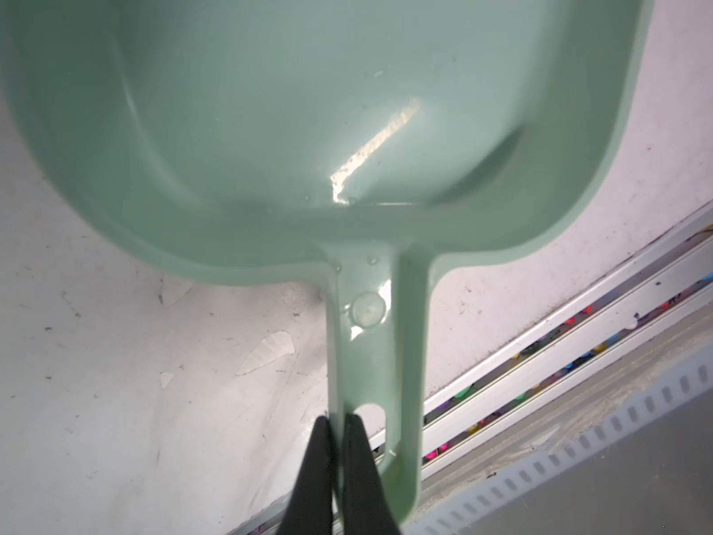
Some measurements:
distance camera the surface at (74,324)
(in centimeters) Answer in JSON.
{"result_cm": 11.0}
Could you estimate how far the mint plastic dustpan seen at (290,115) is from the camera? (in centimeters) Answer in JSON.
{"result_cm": 8.9}
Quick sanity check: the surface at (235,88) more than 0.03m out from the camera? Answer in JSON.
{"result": true}
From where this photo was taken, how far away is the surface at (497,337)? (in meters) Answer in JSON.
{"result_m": 0.152}
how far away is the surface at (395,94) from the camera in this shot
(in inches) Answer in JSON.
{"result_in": 3.7}
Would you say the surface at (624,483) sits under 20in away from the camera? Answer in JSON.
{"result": true}
